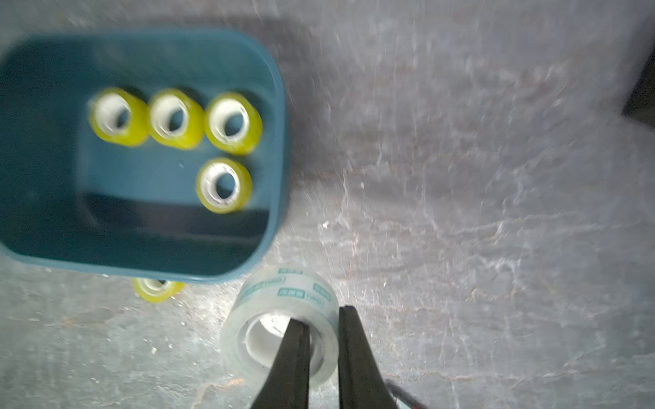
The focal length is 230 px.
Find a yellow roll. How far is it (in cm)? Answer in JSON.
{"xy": [171, 101], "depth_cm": 21.5}
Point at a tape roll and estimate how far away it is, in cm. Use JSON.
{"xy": [119, 112], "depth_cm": 23.4}
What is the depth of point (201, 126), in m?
0.22
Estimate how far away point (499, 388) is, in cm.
19.4
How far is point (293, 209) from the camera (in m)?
0.22
